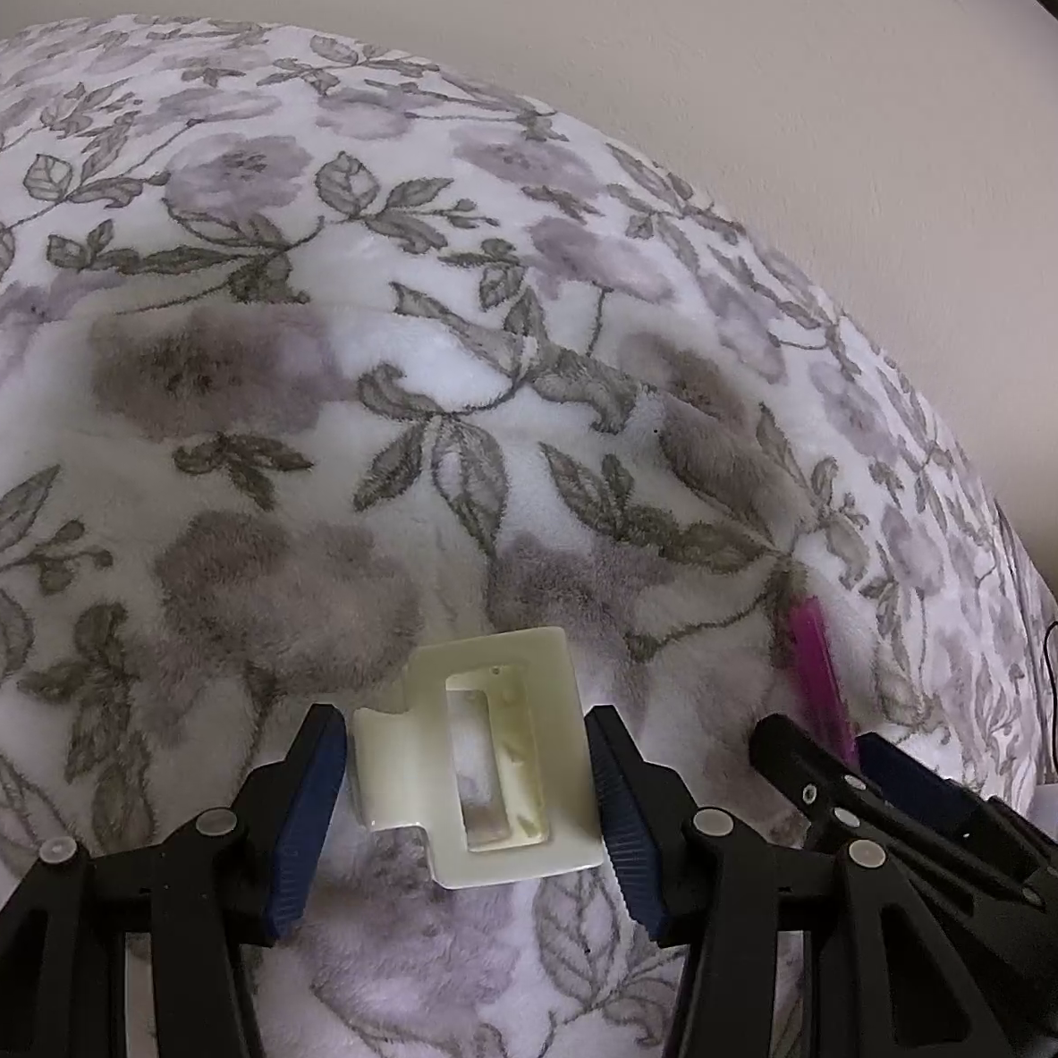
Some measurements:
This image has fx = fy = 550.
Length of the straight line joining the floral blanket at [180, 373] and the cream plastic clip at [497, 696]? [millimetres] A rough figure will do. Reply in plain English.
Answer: Close to 122 millimeters.
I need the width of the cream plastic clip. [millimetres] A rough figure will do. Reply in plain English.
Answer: 46 millimeters
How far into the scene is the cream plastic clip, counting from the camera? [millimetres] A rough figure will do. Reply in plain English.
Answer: 105 millimeters from the camera.
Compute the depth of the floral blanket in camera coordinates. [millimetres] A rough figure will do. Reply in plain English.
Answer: The depth is 134 millimeters.
